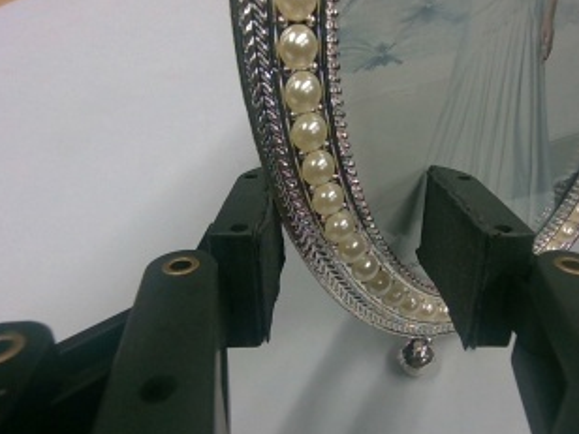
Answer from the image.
Let me check the distance from point (x=491, y=215) to point (x=141, y=85). In centimeters, please.
It comes to 20.4 cm.
point (x=141, y=85) further from lens than point (x=491, y=215)
Yep.
Along the viewing direction, how far away is point (x=23, y=102) (centimeters)?
Around 21.9 cm.
Tell me how far into the scene point (x=284, y=329) sits, measured from the camera. In centimeters, please.
Its depth is about 14.1 cm.
